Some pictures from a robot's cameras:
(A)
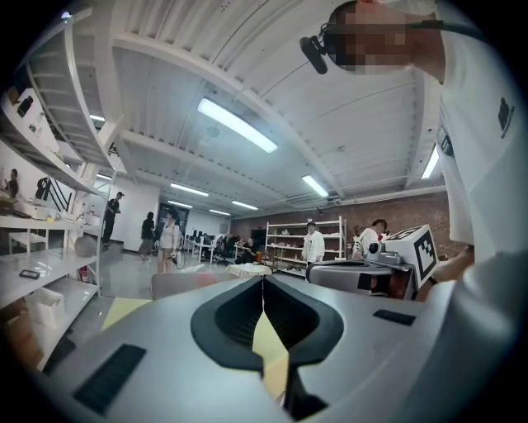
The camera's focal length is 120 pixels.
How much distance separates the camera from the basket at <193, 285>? Approximately 0.50 metres.
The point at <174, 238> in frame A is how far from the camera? Approximately 2.19 metres.
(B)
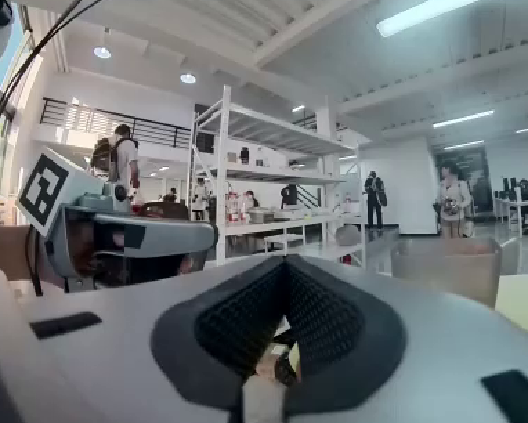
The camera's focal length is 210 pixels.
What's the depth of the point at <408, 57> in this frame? Approximately 1.82 metres.
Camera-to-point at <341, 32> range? Approximately 1.60 metres.
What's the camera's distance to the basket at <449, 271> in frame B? Approximately 0.52 metres.
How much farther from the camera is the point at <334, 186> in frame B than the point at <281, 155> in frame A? 0.39 metres.
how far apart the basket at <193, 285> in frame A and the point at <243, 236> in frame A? Approximately 5.56 metres.
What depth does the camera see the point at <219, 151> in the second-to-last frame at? Approximately 2.54 metres.
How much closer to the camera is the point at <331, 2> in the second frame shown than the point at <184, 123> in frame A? 0.61 metres.
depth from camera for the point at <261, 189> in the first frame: Approximately 4.10 metres.
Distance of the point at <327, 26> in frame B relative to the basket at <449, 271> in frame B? Approximately 2.36 metres.
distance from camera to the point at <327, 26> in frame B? Approximately 1.54 metres.
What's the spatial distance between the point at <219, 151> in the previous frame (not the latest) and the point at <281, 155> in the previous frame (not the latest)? Approximately 1.38 metres.
